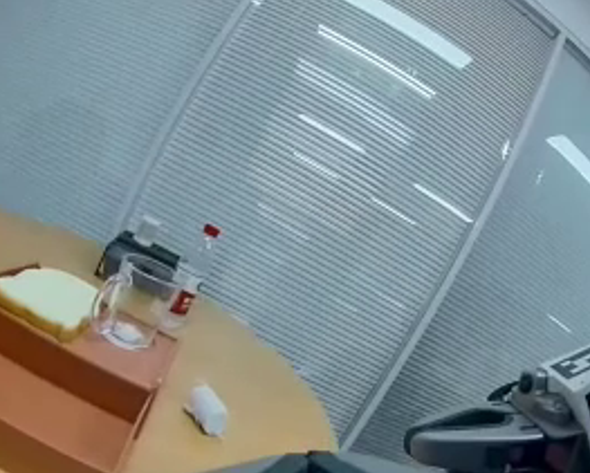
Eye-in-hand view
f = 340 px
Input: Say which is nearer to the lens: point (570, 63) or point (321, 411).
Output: point (321, 411)
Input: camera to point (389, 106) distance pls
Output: 1.127 metres
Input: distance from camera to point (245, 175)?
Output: 1.104 metres
